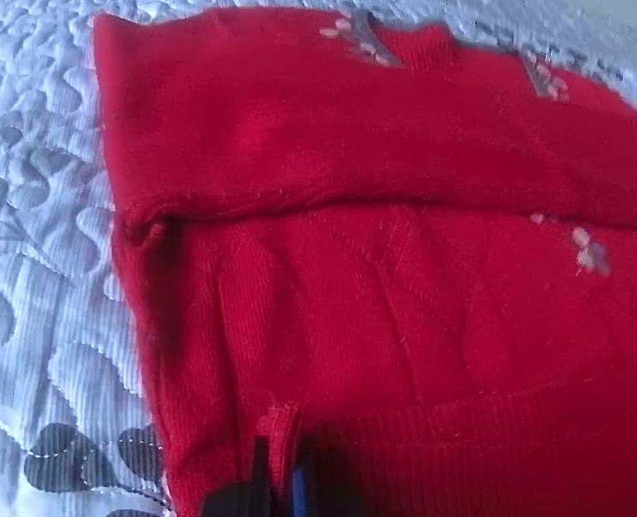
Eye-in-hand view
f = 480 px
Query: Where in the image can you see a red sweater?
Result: (x=435, y=296)
